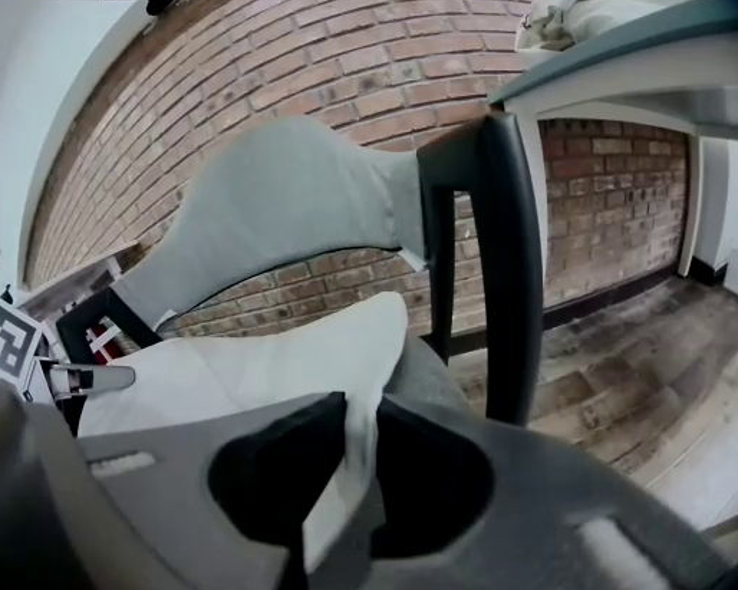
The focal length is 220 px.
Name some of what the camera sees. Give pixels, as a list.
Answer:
- grey seat (441, 372)
- cushion (249, 363)

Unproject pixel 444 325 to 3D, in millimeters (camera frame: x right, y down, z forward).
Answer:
(94, 38, 265)

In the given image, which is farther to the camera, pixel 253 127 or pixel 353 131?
pixel 353 131

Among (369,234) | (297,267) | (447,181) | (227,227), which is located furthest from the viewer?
(297,267)

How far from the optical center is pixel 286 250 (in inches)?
14.60

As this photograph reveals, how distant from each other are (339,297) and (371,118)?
1.622 ft

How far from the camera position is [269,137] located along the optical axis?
0.998 feet

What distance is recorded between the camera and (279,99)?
1.289 feet

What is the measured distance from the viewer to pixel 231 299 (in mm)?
672

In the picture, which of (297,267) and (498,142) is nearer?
(498,142)

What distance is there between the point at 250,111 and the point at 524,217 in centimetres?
65.0

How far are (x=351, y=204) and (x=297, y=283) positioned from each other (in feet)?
1.324

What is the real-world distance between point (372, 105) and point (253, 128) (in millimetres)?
280

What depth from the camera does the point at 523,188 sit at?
7.5 centimetres

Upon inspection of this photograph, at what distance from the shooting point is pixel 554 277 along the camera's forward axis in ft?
1.999

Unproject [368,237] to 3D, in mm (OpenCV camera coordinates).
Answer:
(0, -82, 304)

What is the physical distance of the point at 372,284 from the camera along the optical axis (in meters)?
0.636

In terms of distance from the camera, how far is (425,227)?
7.85 inches
